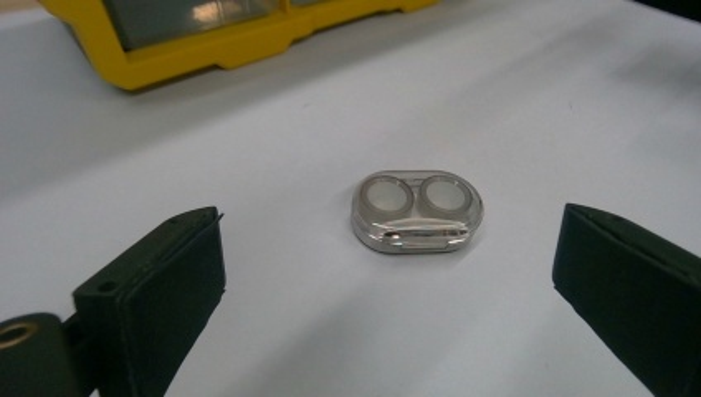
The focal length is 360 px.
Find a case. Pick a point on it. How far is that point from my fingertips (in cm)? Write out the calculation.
Where the fingertips would meet: at (381, 222), depth ≈ 11.4 cm
Case: at (417, 214), depth ≈ 17.0 cm
Ahead = object depth − fingertip depth = 17.0 − 11.4 = 5.6 cm
Right of the fingertips ≈ 2.2 cm
Down from the fingertips ≈ 0.0 cm
Distance = √(ahead² + right² + down²) = √(5.6² + 2.2² + 0.0²) = 6.0 cm
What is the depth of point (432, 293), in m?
0.162
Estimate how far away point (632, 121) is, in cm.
26.1
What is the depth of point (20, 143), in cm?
20.0
